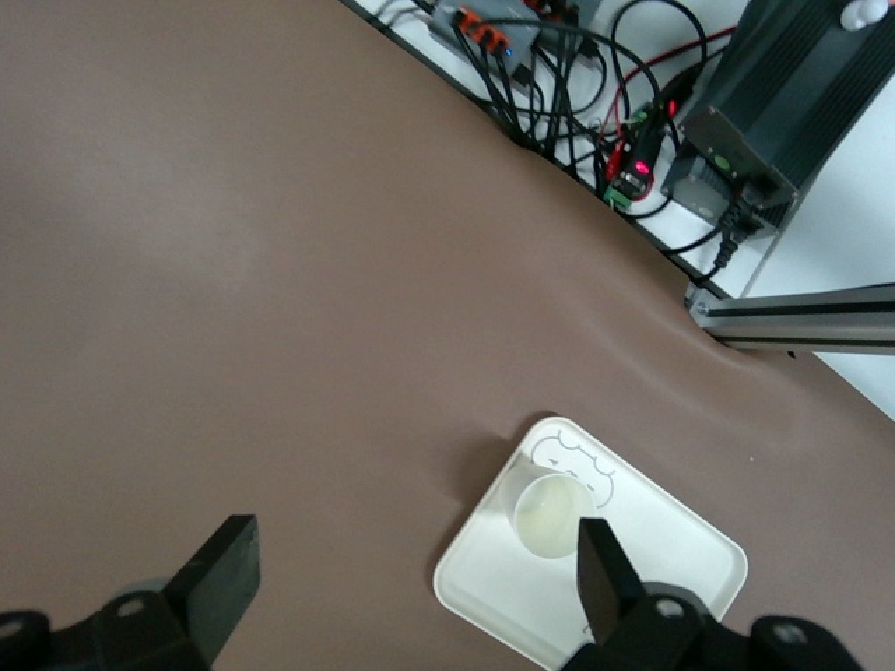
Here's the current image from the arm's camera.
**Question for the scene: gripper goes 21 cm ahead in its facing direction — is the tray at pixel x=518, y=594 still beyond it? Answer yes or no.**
Yes

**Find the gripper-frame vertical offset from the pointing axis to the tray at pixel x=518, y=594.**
Down 22.8 cm

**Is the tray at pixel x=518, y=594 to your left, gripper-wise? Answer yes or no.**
No

